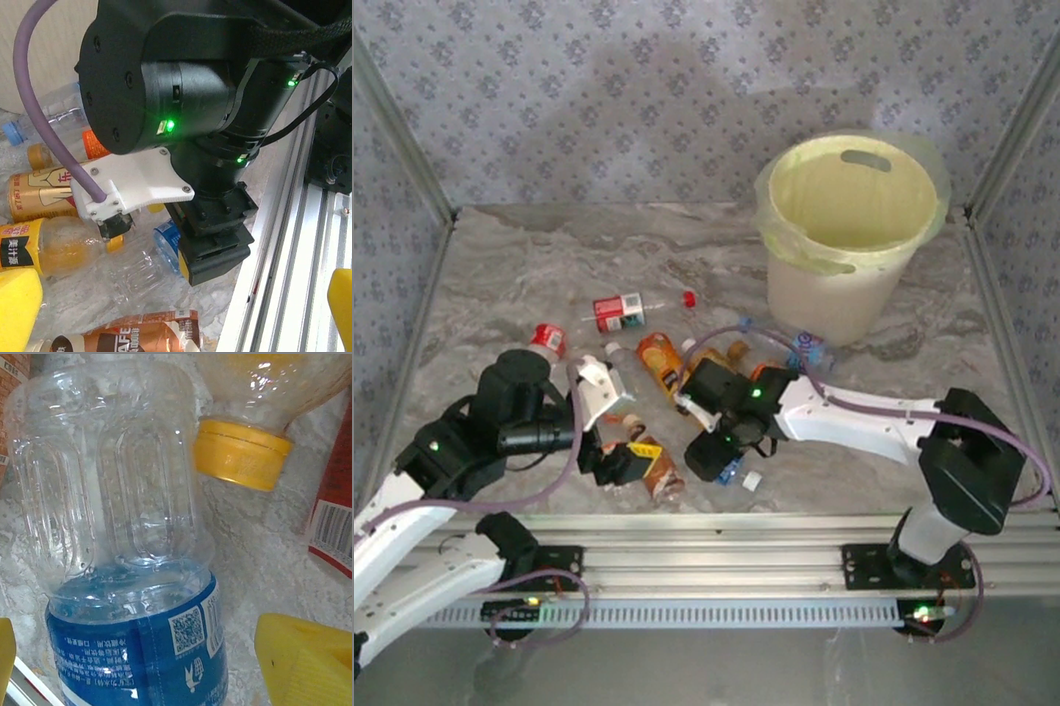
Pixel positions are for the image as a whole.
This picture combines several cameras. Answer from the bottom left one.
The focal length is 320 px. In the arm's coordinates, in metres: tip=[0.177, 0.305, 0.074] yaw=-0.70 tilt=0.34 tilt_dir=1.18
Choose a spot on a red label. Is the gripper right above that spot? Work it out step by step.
Red label: pixel (351, 501)
Where the gripper would land: (135, 631)
Offset right in the picture ≈ 0.070 m
Offset up in the picture ≈ 0.035 m
Picture right, in the arm's axes = (cos(yaw), sin(yaw)) = (cos(-0.70), sin(-0.70)) = (0.765, -0.644)
Picture up, in the arm's axes = (-sin(yaw), cos(yaw)) = (0.644, 0.765)
Move = offset right × picture right + offset up × picture up = 0.070 × (0.765, -0.644) + 0.035 × (0.644, 0.765) = (0.076, -0.018) m
Goal = tip + move = (0.177, 0.305) + (0.076, -0.018) = (0.253, 0.287) m
Distance to move = √(0.076² + (-0.018)²) = 0.078 m
Lined up (within 0.02 m)? 0.078 ≥ 0.02, so no
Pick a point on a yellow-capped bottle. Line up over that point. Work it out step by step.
Yellow-capped bottle: pixel (245, 454)
Where the gripper would land: (135, 631)
Offset right in the picture ≈ 0.034 m
Offset up in the picture ≈ 0.051 m
Picture right, in the arm's axes = (cos(yaw), sin(yaw)) = (cos(-0.70), sin(-0.70)) = (0.765, -0.644)
Picture up, in the arm's axes = (-sin(yaw), cos(yaw)) = (0.644, 0.765)
Move = offset right × picture right + offset up × picture up = 0.034 × (0.765, -0.644) + 0.051 × (0.644, 0.765) = (0.059, 0.017) m
Goal = tip + move = (0.177, 0.305) + (0.059, 0.017) = (0.236, 0.322) m
Distance to move = √(0.059² + 0.017²) = 0.061 m
Lined up before the move (within 0.02 m)? 0.061 ≥ 0.02, so no
